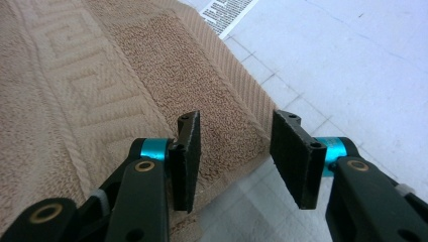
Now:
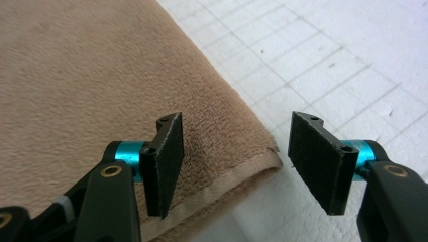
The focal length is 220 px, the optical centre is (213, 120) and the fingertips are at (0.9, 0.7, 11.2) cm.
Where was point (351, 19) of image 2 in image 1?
[285, 37]
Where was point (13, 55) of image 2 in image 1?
out of view
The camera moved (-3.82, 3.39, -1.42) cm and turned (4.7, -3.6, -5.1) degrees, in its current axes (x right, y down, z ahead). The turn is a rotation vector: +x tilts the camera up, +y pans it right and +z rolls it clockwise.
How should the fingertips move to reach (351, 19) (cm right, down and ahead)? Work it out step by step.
In image 1: (285, 37)
Lens distortion: small
With the camera's turn undone = (285, 37) rotated by (-4.7, 3.6, 5.1) degrees = (305, 63)
Disparity in x = 305 - 351 = -46 px
Pixels from centre = 305 - 213 = 92 px
Depth = (focal length * move right - pixels from centre * move ahead) / disparity = (220 * (-3.82) - 92 * (-1.42)) / (-46) = (-840.4 - (-130.64)) / (-46) = -709.76 / (-46) = 15.4 cm
Right of the camera ~ 9.8 cm
Down from the camera ~ -7.2 cm
From the fingertips = (right, down, depth) - fingertips = (9.8, -7.2, 15.4) - (0.9, 0.7, 11.2) = (8.9, -7.9, 4.2) cm
Between the fingers? no
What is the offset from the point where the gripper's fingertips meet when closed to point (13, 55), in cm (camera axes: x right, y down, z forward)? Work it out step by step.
In image 1: out of view, so can't triangulate
Estimated depth ~ 15.8 cm
Right of the camera = (x - centre x) * depth / focal length = (13 - 213) * 15.8 / 220 = -14.4 cm
Down from the camera = (y - centre y) * depth / focal length = (55 - 120) * 15.8 / 220 = -4.7 cm
From the fingertips = (right, down, depth) - fingertips = (-14.4, -4.7, 15.8) - (0.9, 0.7, 11.2) = (-15.3, -5.4, 4.6) cm
Between the fingers? no
